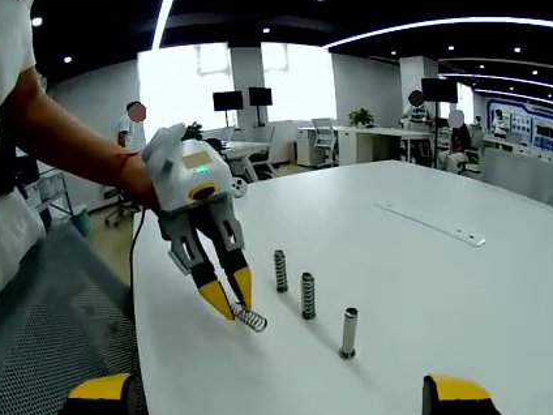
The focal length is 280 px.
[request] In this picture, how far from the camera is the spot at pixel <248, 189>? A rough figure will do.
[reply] In this image, the depth of the spot at pixel <248, 189> is roughly 908 millimeters.
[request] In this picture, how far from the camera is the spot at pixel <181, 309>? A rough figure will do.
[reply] In this image, the depth of the spot at pixel <181, 309> is roughly 339 millimeters.
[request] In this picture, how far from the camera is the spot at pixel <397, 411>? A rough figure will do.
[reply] In this image, the depth of the spot at pixel <397, 411> is roughly 169 millimeters.
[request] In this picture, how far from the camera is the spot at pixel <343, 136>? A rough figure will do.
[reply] In this image, the depth of the spot at pixel <343, 136> is roughly 4127 millimeters.
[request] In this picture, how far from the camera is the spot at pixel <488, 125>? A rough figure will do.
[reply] In this image, the depth of the spot at pixel <488, 125> is roughly 5539 millimeters.
